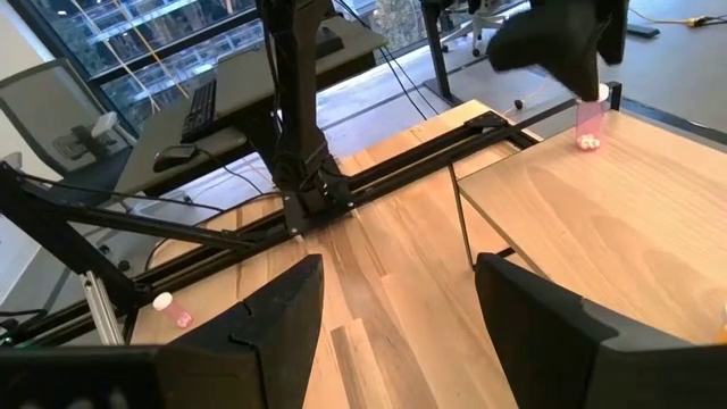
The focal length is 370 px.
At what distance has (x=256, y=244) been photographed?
631mm

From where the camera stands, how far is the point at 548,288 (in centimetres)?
8.1

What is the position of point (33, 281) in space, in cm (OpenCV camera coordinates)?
(-231.5, 52.5, 250.5)

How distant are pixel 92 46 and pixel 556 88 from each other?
3.442 metres

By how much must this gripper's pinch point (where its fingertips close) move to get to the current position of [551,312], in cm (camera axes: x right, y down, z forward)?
(2.4, 0.2, -3.9)

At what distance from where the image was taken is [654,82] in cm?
206.1

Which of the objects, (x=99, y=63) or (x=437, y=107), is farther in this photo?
(x=99, y=63)

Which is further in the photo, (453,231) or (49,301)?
(49,301)

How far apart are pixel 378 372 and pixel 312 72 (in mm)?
371

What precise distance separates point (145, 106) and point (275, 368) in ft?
12.440

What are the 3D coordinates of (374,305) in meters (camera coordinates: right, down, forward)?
(0.005, 0.132, 0.486)

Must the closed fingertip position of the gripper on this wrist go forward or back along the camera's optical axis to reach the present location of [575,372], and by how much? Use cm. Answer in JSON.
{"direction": "back", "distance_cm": 4.6}

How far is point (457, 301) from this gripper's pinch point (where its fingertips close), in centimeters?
37.1

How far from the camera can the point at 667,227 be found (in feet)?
0.903

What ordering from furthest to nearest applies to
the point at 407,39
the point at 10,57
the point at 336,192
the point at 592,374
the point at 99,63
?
the point at 407,39, the point at 99,63, the point at 10,57, the point at 336,192, the point at 592,374

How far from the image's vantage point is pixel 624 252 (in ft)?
0.890

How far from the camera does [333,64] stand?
89.2cm

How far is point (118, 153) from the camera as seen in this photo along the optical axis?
2.241 metres

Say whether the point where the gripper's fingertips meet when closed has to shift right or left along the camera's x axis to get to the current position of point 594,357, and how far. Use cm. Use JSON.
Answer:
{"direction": "right", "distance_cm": 2.5}

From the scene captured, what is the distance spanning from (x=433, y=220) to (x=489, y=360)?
23.3 cm

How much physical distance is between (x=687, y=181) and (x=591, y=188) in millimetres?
70

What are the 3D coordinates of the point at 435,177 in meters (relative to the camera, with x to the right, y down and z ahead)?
(0.114, -0.047, 0.650)

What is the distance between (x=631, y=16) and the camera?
8.856ft

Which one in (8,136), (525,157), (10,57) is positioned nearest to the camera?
(525,157)

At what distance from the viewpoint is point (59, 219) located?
0.510m

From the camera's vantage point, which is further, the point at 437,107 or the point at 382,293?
the point at 437,107

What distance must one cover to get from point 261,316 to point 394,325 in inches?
16.11
